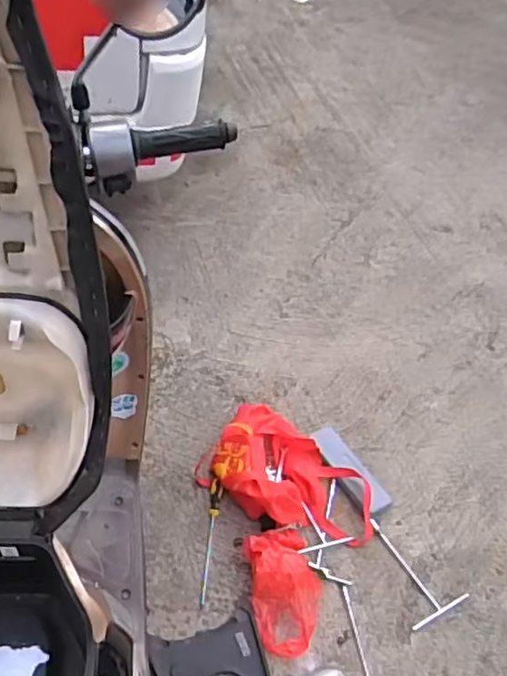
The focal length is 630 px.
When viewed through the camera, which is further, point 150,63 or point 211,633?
point 150,63

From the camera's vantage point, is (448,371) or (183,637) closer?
(183,637)

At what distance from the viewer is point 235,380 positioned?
190.9 centimetres

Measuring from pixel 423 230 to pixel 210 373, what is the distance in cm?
104.5

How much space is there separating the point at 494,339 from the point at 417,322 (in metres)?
0.239

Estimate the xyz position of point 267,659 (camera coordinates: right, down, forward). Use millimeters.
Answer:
(34, 728, 1345)

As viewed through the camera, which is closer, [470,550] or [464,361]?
[470,550]

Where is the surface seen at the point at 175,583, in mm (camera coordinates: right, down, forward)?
(-186, 594, 1444)

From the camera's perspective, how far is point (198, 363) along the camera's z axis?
1931mm

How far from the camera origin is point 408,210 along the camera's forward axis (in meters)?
2.542

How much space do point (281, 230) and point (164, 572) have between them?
1351 mm

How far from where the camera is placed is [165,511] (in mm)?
1584

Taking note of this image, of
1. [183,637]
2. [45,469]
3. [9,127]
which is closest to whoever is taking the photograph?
[9,127]

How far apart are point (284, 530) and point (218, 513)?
179mm

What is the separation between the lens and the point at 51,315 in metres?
0.715

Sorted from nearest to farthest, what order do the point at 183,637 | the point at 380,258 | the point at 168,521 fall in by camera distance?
the point at 183,637 → the point at 168,521 → the point at 380,258

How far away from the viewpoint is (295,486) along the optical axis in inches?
63.60

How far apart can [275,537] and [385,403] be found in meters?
0.588

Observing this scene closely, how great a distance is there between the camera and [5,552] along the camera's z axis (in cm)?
88.3

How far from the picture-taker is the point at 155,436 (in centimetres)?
173.6

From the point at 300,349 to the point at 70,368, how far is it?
1.340m

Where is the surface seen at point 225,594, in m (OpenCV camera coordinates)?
(-0.065, 0.613, 1.434)

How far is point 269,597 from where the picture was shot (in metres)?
1.399
